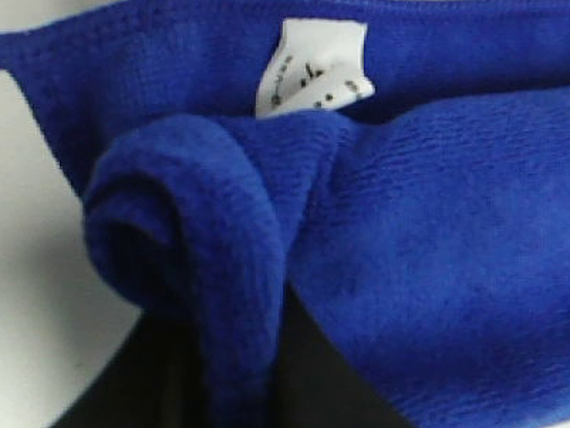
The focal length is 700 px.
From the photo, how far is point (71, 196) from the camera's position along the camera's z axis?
157 mm

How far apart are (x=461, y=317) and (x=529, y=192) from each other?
31 mm

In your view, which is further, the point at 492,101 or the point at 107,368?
the point at 492,101

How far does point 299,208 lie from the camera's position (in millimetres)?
138

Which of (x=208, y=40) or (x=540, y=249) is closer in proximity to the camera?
(x=208, y=40)

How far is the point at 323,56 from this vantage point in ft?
0.484

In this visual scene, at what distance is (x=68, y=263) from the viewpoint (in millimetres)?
159

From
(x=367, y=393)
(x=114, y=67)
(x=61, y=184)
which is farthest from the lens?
(x=61, y=184)

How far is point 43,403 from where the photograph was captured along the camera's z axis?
16.4cm

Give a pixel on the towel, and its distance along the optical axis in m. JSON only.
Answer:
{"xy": [478, 216], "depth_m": 0.155}

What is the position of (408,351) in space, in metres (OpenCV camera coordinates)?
(0.025, 0.028, 0.149)

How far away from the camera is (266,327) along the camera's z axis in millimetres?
95

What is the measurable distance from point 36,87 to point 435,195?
85mm

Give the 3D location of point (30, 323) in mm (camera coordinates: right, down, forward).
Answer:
(-58, 25, 160)

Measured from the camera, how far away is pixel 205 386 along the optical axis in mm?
89

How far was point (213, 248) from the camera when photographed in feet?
0.266

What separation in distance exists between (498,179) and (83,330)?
0.324 feet

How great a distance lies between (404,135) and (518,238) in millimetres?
35
